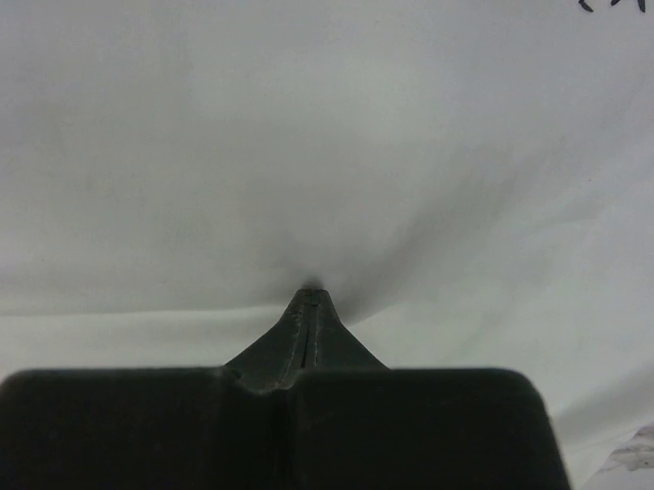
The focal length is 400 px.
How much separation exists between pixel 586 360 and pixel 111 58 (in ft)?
0.721

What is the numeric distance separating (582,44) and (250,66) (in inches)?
3.51

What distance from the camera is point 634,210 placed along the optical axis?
139 millimetres

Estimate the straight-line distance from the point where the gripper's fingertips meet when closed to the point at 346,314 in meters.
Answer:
0.016

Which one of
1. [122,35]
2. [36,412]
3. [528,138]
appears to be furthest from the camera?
[528,138]

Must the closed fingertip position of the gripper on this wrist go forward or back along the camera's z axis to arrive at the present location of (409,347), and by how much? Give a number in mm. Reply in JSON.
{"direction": "forward", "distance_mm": 21}

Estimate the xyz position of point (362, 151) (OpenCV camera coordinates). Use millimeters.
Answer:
(10, -28, 119)

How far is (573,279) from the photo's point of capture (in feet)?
0.510

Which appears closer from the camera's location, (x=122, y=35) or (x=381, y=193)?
(x=122, y=35)

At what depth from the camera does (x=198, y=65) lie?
10.3 cm

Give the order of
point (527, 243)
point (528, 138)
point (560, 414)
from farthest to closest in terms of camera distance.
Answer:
point (560, 414) → point (527, 243) → point (528, 138)

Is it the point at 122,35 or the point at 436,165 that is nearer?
the point at 122,35

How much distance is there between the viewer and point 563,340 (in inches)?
6.94

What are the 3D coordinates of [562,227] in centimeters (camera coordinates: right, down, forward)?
(8.2, -0.7, 14.1)

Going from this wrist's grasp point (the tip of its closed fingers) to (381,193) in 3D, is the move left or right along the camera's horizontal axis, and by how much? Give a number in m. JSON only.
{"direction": "right", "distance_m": 0.023}

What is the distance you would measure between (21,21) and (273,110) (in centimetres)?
6.2

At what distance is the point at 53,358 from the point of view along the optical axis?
159 millimetres

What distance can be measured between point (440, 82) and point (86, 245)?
121mm

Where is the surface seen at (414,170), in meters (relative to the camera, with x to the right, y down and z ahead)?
(0.026, -0.024, 0.124)

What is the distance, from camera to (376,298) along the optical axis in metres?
0.153

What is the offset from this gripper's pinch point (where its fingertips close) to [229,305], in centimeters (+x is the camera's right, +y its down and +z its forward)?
(-3.1, 0.2, 0.1)

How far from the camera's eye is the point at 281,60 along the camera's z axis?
104mm

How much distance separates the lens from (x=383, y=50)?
4.10 inches

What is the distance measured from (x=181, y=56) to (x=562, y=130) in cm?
11.1

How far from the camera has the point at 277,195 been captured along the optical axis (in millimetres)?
126

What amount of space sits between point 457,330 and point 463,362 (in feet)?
0.074

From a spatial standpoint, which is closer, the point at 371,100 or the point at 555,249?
the point at 371,100
